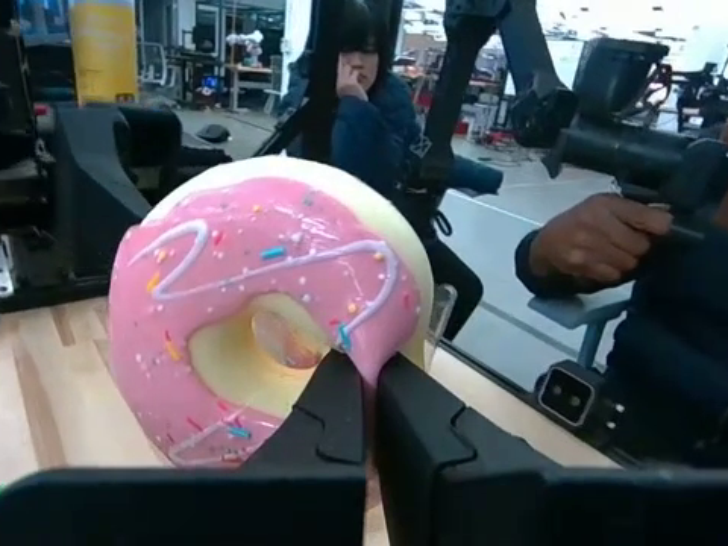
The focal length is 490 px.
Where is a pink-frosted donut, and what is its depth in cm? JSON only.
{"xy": [258, 234], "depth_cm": 9.4}
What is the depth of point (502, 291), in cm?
240.0
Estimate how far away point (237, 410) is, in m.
0.10
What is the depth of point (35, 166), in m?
0.18
